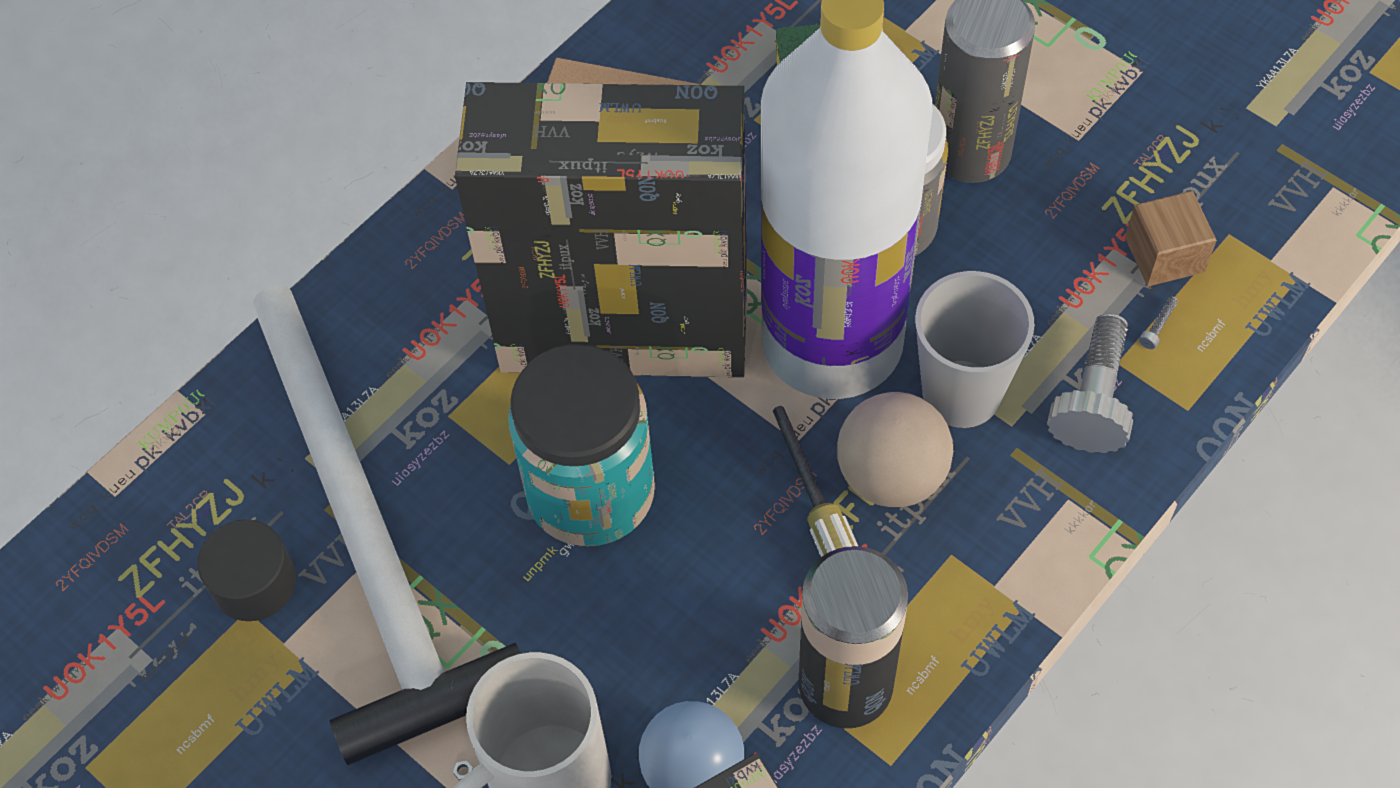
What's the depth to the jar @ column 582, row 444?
1.049 m.
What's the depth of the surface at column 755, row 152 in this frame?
1.281 m.
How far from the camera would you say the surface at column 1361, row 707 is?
1.769 m.
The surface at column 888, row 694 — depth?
1.070 m.
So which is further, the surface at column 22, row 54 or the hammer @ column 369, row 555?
The surface at column 22, row 54.
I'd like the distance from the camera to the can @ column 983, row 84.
1.171 m.
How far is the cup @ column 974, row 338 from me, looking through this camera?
1.176 m.
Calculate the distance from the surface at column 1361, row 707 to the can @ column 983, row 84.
0.871 m.
